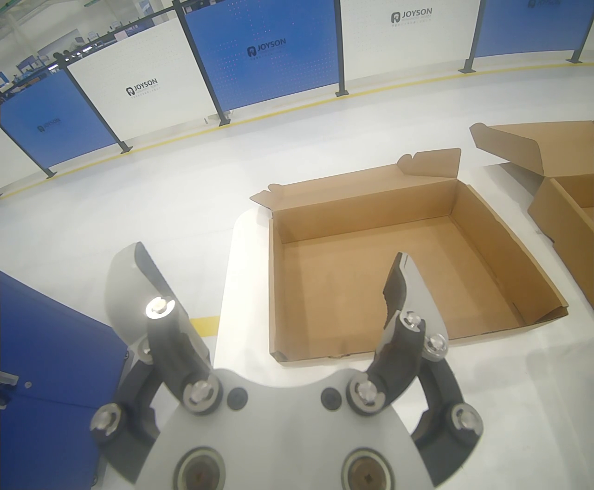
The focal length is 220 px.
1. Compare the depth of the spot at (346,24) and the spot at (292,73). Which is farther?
The spot at (292,73).
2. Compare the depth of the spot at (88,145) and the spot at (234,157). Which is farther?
The spot at (88,145).
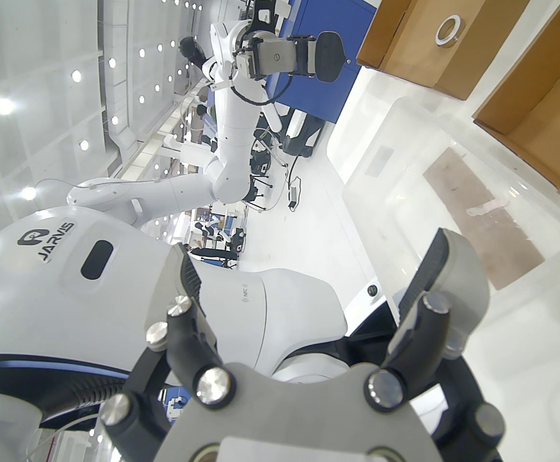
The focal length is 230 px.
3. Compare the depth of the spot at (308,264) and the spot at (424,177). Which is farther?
The spot at (308,264).
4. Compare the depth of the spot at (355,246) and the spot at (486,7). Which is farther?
The spot at (355,246).
